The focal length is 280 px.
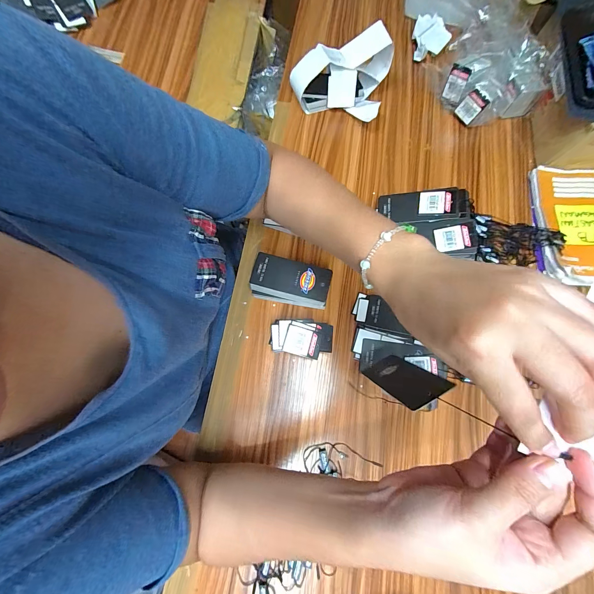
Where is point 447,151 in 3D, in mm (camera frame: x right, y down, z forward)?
(274, -265, 511)

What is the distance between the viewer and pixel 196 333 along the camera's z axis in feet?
0.860

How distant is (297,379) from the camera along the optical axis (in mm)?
398

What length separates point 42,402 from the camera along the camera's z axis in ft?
0.549

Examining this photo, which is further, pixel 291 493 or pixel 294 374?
pixel 294 374

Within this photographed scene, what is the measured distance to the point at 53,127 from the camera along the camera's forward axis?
0.144 metres

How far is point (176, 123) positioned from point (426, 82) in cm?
55.0

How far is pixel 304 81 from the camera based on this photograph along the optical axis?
0.471m

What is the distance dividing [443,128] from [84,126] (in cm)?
56.7

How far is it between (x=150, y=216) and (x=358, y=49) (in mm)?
469

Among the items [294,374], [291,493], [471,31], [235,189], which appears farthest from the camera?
[471,31]

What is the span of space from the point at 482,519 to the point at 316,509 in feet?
0.381

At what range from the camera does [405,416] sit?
0.386 meters

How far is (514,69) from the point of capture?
47.6 cm

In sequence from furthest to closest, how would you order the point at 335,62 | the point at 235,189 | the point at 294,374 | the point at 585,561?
the point at 335,62 → the point at 294,374 → the point at 235,189 → the point at 585,561

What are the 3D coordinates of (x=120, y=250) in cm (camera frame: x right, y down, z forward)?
(-12.1, -3.2, 19.3)

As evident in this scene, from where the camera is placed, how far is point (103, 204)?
0.175 meters

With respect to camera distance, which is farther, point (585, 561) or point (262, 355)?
point (262, 355)

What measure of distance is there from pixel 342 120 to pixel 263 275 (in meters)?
0.341

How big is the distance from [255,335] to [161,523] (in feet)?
0.745

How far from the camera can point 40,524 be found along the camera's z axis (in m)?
0.159

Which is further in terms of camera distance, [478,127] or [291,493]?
[478,127]

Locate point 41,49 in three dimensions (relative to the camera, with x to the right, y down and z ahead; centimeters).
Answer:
(-12.8, -12.4, 14.0)
